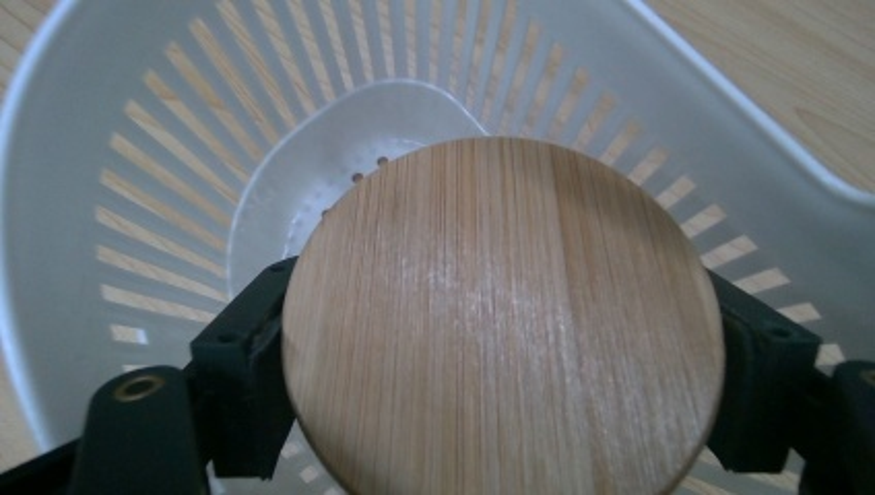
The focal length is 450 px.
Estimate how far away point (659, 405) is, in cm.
6.0
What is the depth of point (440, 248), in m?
0.072
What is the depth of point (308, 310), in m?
0.069
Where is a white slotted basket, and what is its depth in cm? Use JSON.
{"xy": [201, 114], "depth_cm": 11.5}
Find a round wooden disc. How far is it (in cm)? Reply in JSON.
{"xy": [502, 353], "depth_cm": 6.4}
